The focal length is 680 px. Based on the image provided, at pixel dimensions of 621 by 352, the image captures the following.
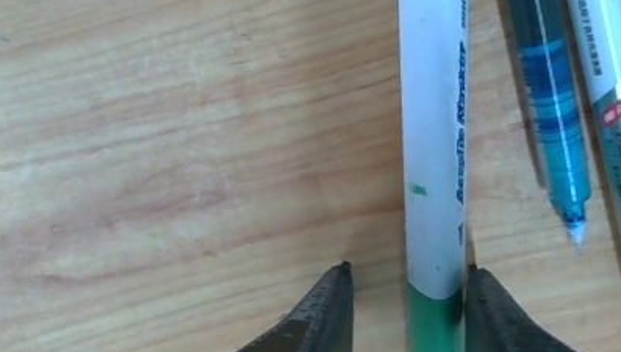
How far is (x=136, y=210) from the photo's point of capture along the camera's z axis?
0.15m

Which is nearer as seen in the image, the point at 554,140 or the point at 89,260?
the point at 554,140

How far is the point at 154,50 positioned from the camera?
137mm

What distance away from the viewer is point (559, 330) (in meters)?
0.15

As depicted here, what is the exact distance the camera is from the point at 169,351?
6.35 inches

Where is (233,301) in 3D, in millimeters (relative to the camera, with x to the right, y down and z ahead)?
(-16, 28, 156)

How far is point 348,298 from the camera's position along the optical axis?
0.13m

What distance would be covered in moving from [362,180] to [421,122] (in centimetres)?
2.1

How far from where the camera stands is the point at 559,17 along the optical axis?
12.1 centimetres

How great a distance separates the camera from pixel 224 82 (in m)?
0.14

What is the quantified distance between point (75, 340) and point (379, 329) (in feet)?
0.23

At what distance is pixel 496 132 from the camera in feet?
0.45

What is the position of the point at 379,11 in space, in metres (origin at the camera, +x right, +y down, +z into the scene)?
(0.014, -0.031, 0.131)

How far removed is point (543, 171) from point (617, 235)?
0.090 ft

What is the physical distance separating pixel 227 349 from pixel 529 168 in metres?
0.08

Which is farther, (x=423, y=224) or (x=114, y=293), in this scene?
(x=114, y=293)

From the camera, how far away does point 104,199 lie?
0.487ft

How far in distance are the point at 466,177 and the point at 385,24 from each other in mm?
36

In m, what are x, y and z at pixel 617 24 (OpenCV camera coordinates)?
(0.057, -0.028, 0.119)

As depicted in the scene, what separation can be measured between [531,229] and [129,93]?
88 mm
